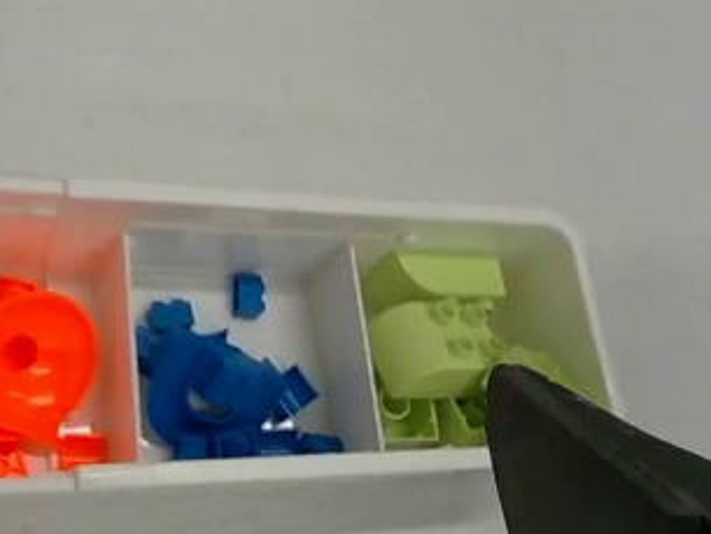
> What distance is point column 432, row 94 from the camera at? (in mm) Leave out the unit.
456
> What distance is point column 642, row 22 from the camera at? (in mm) Leave out the unit.
550
> What distance is point column 404, row 80 from the camera at? (in mm) Leave out the unit.
451
> What distance is point column 523, row 425 from the camera at? (in mm) Leave out the unit.
134
> What distance is point column 665, row 99 from the camera at? (in mm) Leave out the unit.
531
> What distance is point column 208, row 390 from the camera at? (in mm) Leave out the unit.
308
